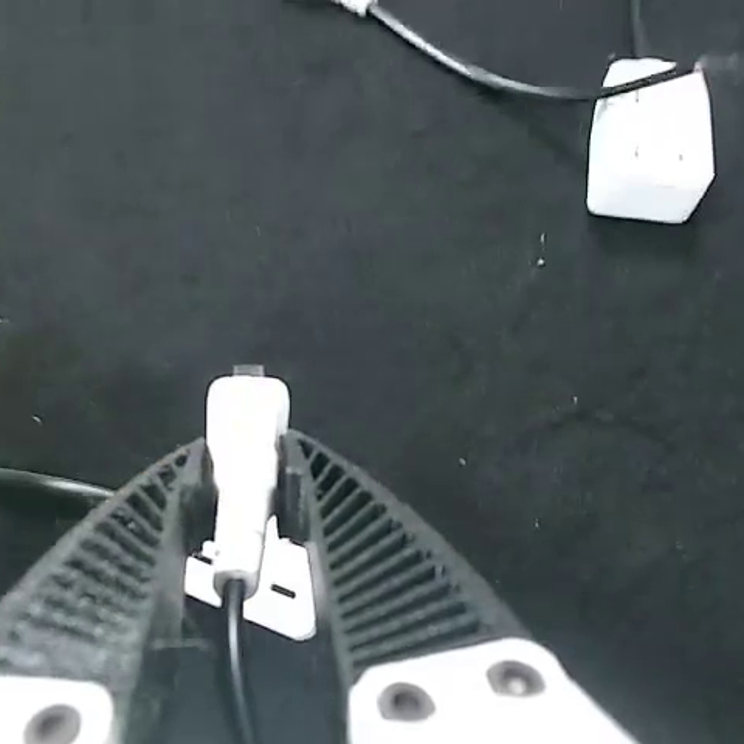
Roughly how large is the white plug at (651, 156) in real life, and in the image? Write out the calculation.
Actual size ≈ 4.0 cm
Edges: (651, 87), (651, 220)
Apparent size = 220 − 87 = 133 px
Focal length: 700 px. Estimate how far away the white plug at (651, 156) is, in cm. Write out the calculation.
Depth = focal length × actual size / apparent size = 700 × 4.0 / 133 = 21.1 cm
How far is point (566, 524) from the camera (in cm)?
18.6
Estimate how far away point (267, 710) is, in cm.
17.7
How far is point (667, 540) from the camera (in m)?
0.183
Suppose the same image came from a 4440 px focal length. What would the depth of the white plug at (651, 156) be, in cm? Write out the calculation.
Depth = focal length × actual size / apparent size = 4440 × 4.0 / 133 = 133.5 cm
